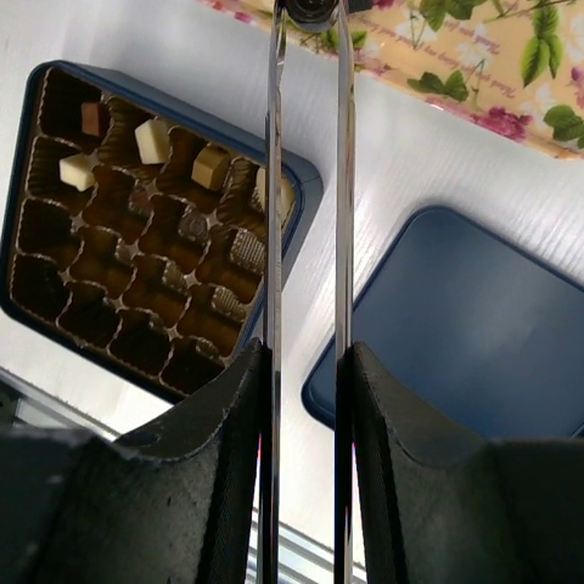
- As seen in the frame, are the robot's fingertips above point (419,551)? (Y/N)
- Y.
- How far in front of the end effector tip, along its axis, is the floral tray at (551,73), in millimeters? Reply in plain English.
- It's 183 mm.
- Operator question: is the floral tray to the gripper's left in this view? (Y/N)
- N
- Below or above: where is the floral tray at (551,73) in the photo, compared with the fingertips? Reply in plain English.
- The floral tray at (551,73) appears above the fingertips in the photo.
